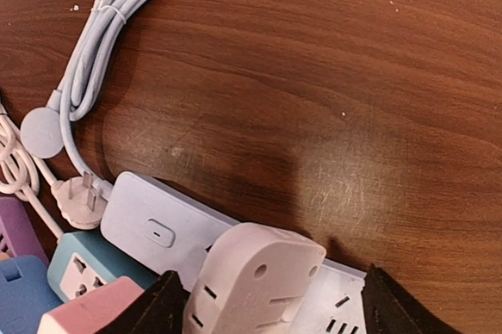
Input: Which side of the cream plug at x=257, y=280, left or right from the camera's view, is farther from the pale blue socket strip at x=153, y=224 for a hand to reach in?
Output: right
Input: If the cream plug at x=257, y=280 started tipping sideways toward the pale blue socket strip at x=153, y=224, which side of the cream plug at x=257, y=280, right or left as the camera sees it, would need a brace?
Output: left
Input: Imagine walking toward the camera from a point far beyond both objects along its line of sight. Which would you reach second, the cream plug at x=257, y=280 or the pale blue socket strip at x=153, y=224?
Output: the cream plug
